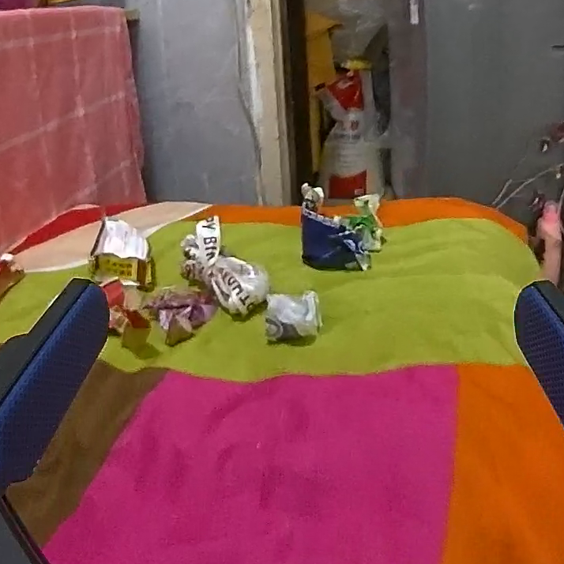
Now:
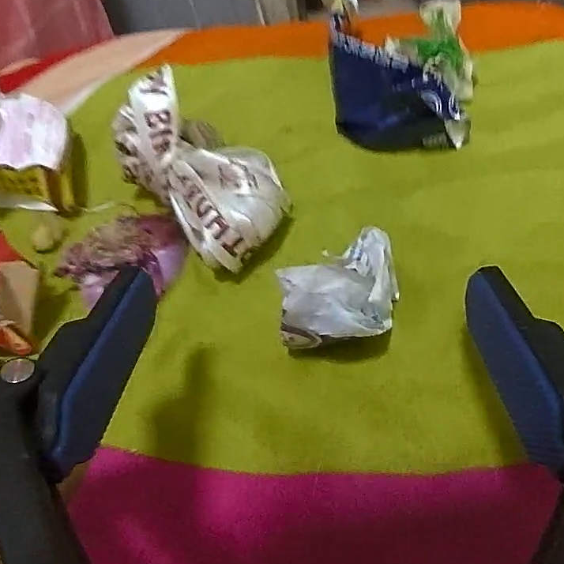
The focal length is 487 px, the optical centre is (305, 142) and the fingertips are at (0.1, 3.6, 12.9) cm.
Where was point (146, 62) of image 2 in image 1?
[194, 216]
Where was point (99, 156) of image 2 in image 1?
[163, 262]
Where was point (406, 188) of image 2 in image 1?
[332, 285]
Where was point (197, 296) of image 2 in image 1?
[221, 324]
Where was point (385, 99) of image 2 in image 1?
[326, 242]
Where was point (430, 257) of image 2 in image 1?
[340, 309]
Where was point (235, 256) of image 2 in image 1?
[244, 305]
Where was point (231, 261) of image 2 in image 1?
[242, 308]
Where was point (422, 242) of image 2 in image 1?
[337, 304]
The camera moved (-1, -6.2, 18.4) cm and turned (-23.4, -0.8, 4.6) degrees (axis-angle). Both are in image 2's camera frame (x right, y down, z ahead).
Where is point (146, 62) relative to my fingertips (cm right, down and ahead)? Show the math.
Same point in image 1: (194, 216)
Lens distortion: small
Without the rotation = (194, 216) rotated by (23.4, 0.8, -4.6) degrees = (197, 23)
Shift in x = 197 - 146 = 51 px
Pixels from centre = 197 - 305 = -108 px
Depth = (focal length * move right - pixels from centre * move ahead) / shift = (487 * (-1) - (-108) * 18.4) / 51 = (-487 - (-1987.2)) / 51 = 1500.2 / 51 = 29.4 cm
Right of the camera: about -10.1 cm
Down from the camera: about -5.1 cm
Offset = (right, down, depth) - fingertips = (-10.1, -5.1, 29.4) - (0.1, 3.6, 12.9) = (-10.2, -8.7, 16.5) cm
If I closed now, would that point be between the fingertips? no
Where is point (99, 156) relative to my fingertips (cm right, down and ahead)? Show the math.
Same point in image 1: (163, 262)
Lens distortion: too large to triangulate
Depth by eye: about 23.4 cm
Right of the camera: about -10.6 cm
Down from the camera: about 0.7 cm
Offset = (right, down, depth) - fingertips = (-10.6, 0.7, 23.4) - (0.1, 3.6, 12.9) = (-10.7, -2.9, 10.5) cm
If I closed now, would that point be between the fingertips? no
